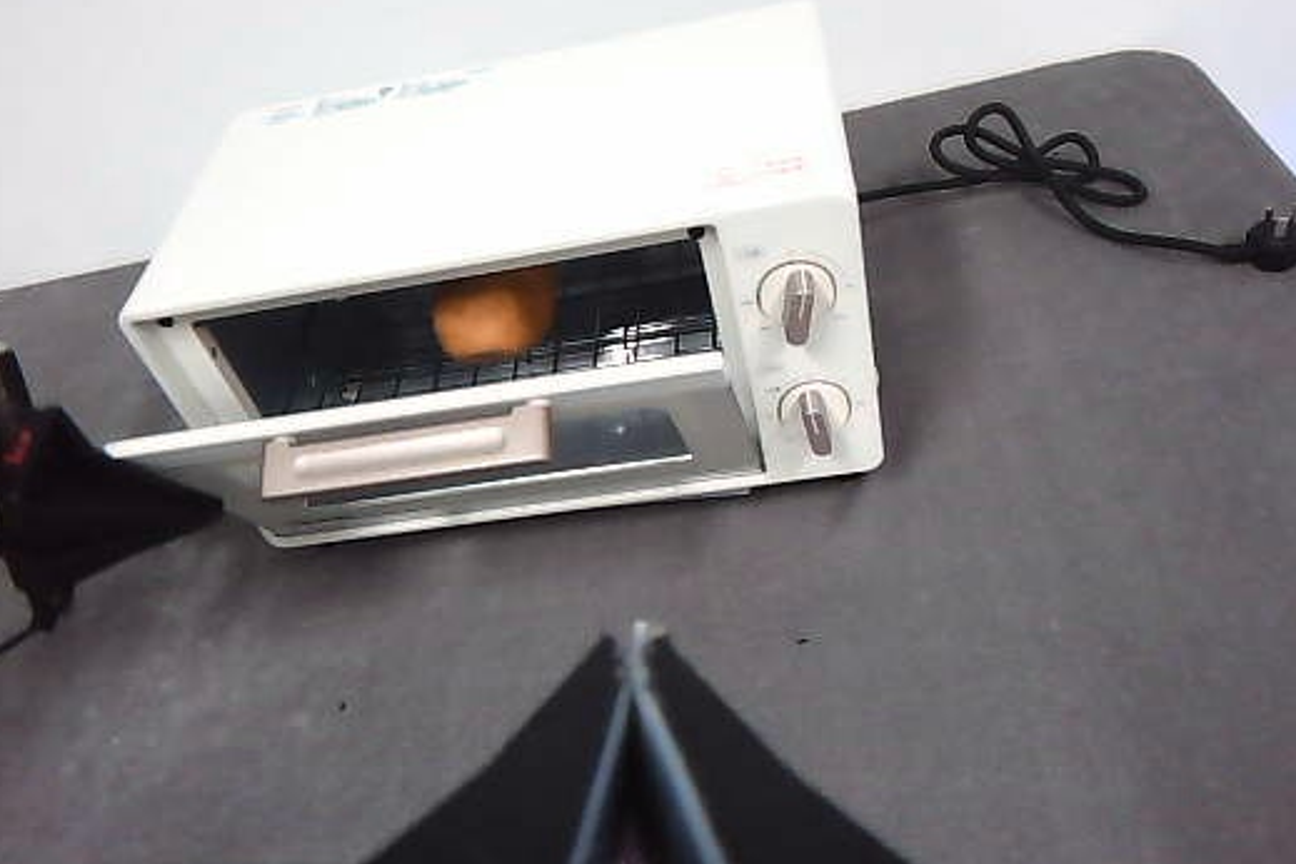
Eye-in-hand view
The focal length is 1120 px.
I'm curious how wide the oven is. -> roughly 0.358 m
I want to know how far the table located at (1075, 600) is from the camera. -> roughly 0.557 m
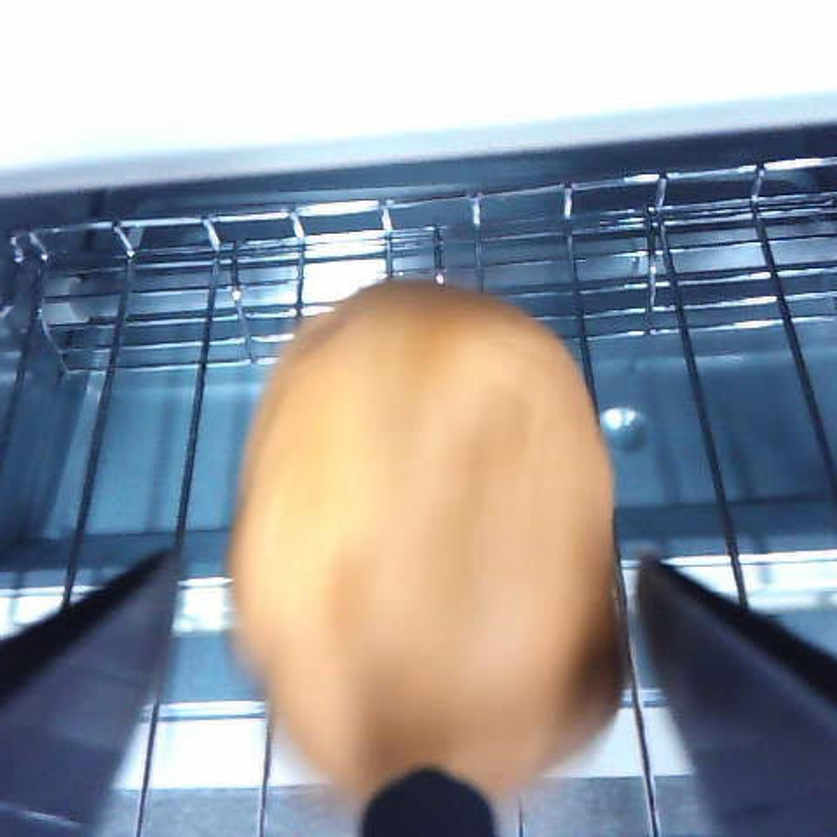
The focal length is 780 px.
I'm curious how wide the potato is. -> roughly 0.043 m
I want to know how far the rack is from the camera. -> roughly 0.251 m
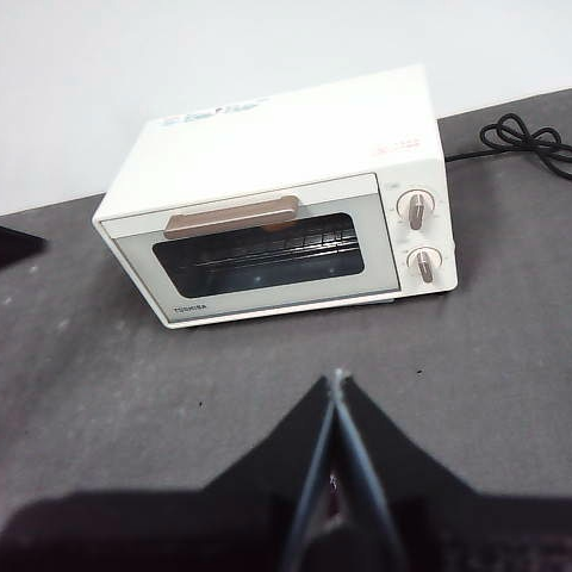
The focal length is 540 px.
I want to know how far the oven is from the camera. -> roughly 0.515 m
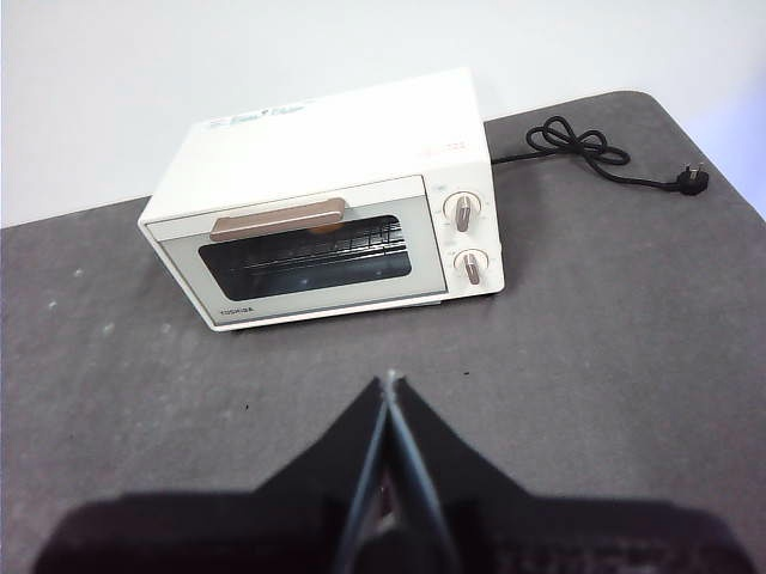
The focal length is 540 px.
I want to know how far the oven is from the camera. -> roughly 0.519 m
